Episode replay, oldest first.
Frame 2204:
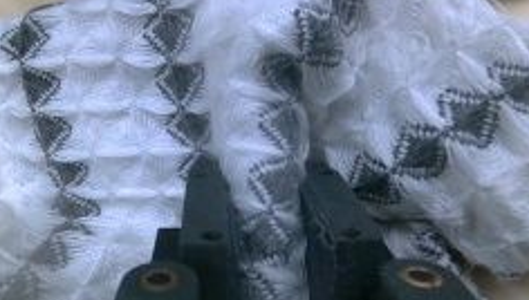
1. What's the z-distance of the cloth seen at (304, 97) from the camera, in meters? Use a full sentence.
Looking through the camera, the cloth seen at (304, 97) is about 0.10 m away.
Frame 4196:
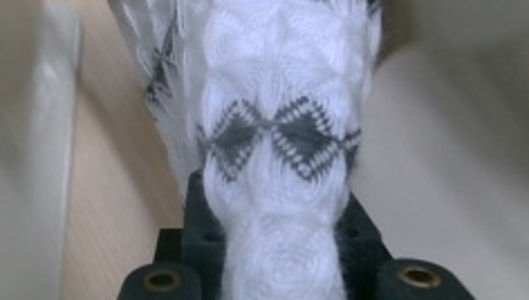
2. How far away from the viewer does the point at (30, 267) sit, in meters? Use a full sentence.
The distance between the camera and the point at (30, 267) comes out to 0.14 m.
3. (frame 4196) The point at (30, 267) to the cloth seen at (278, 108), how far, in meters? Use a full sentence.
The 3D distance between the point at (30, 267) and the cloth seen at (278, 108) comes to 0.11 m.
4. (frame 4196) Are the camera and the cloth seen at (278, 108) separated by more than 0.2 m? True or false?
False
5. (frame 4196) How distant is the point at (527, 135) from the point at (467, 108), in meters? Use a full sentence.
The real-world distance between the point at (467, 108) and the point at (527, 135) is approximately 0.02 m.
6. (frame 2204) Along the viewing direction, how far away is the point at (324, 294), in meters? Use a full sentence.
The point at (324, 294) lies at roughly 0.08 m from the camera.
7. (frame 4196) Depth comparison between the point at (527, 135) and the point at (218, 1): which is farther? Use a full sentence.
Of the point at (527, 135) and the point at (218, 1), the more distant from the viewpoint is the point at (527, 135).
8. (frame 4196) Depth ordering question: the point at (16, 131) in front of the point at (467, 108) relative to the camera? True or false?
True
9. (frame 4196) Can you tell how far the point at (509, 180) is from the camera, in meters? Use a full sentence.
The distance between the camera and the point at (509, 180) comes out to 0.18 m.
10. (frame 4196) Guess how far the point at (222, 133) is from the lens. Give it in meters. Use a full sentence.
The point at (222, 133) lies at roughly 0.08 m from the camera.
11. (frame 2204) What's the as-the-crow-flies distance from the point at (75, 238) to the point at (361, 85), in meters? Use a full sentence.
The vector from the point at (75, 238) to the point at (361, 85) has a length of 0.07 m.
